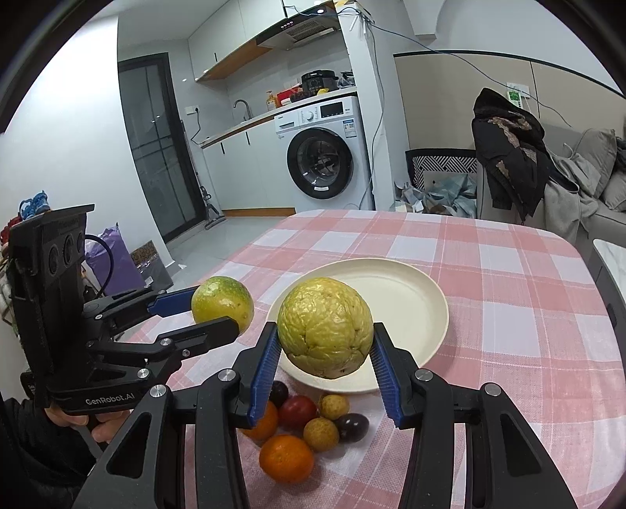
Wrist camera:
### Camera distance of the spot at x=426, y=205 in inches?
The camera is 51.3 inches from the spot at x=426, y=205.

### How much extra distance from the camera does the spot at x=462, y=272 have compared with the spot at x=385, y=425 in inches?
I'd say 5.4 inches.

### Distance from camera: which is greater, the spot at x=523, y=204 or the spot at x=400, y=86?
The spot at x=400, y=86 is deeper.

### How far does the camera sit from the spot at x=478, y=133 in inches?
It's 29.6 inches away.

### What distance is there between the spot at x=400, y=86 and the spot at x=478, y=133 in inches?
~37.2 inches

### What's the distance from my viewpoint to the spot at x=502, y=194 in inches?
Maybe 28.6 inches.

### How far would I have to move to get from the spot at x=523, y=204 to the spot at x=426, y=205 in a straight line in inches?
Approximately 25.7 inches.

